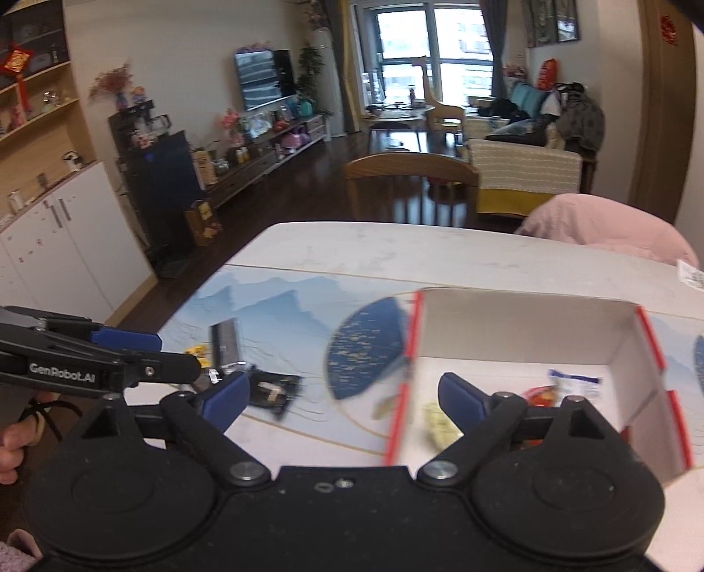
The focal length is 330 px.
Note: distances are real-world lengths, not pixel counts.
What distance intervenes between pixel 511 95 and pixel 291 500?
4.59 m

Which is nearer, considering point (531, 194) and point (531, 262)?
point (531, 262)

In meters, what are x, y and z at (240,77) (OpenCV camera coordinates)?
(-1.127, -2.400, 2.798)

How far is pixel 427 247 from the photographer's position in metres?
0.59

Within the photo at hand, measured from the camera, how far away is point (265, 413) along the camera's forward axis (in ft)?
1.23

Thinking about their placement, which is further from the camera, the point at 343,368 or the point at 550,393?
the point at 343,368

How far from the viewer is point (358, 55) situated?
3.81 meters

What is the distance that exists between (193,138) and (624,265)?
3.15 m

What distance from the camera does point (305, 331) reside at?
0.48 metres

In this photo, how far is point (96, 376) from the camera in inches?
4.67

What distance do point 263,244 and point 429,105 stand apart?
397.2 centimetres

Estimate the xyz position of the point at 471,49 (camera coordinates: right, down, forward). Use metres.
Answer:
(1.741, -3.480, 3.294)

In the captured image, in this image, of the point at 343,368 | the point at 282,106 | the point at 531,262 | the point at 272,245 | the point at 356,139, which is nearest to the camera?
the point at 343,368

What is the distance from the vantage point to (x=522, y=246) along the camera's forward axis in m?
0.56

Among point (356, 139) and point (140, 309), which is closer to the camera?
point (140, 309)

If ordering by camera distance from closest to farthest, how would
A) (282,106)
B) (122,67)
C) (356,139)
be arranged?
(122,67) → (282,106) → (356,139)

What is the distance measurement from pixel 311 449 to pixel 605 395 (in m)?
0.37

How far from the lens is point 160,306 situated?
1850 mm

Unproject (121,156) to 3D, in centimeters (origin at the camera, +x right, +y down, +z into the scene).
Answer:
(-163.3, -105.3, 182.1)

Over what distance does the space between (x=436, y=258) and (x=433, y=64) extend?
180.69 inches

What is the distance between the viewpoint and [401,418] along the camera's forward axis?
0.772 ft

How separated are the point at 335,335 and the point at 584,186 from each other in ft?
6.50

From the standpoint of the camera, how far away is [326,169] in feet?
10.95
